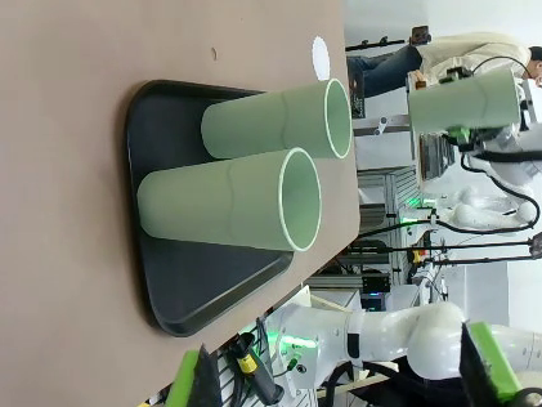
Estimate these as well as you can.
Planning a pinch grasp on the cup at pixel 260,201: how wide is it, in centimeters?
roughly 6.9 cm
